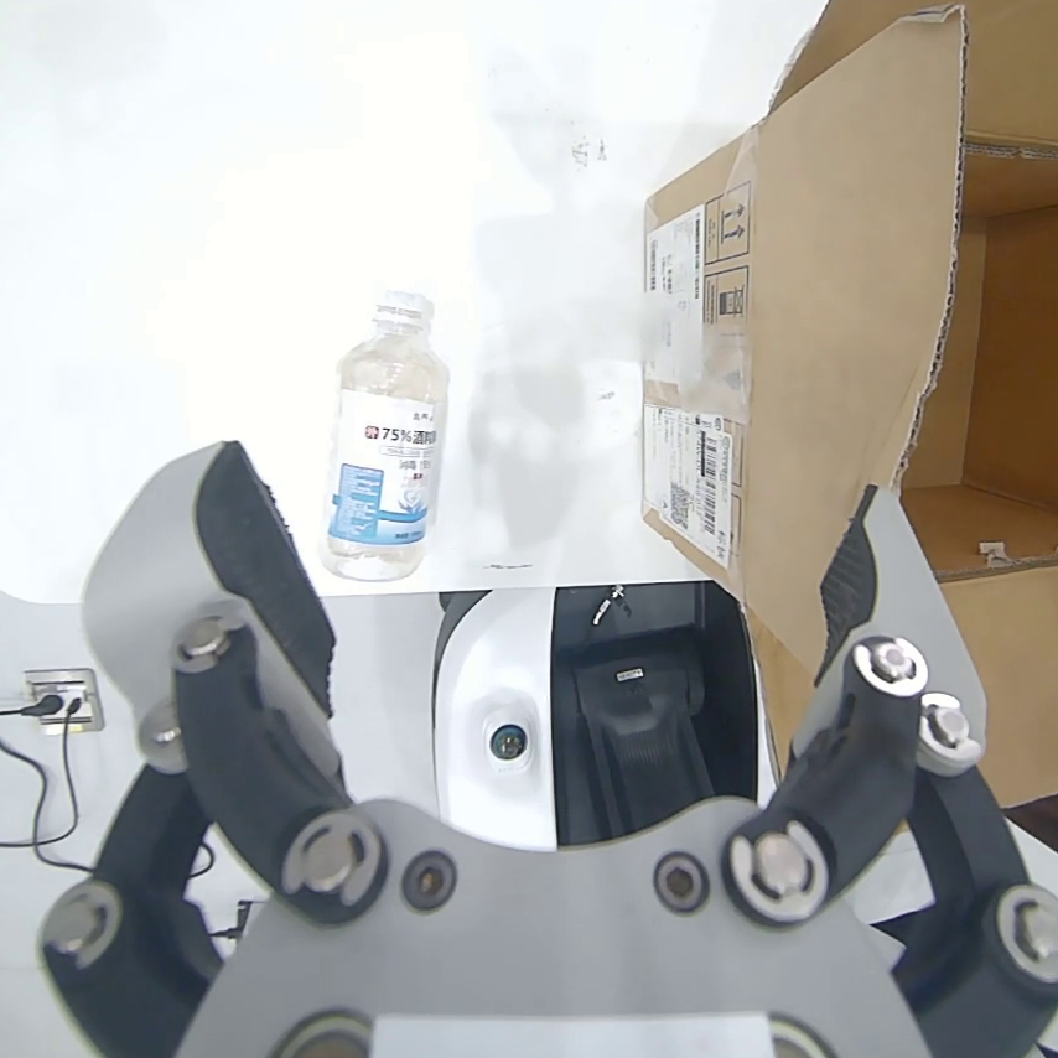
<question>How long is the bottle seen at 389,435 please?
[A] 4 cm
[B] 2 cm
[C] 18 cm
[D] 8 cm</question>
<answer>C</answer>
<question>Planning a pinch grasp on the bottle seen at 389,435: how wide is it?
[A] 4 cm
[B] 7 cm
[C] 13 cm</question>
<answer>B</answer>
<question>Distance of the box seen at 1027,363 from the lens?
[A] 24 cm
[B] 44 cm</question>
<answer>B</answer>
